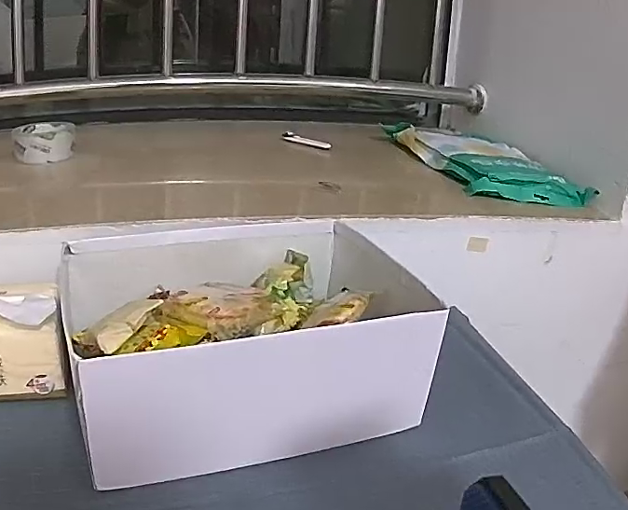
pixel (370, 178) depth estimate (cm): 79.1
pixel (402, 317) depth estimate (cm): 42.4
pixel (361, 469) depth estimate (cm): 43.2
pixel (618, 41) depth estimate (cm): 74.5
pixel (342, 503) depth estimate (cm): 39.6
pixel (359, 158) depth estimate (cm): 88.3
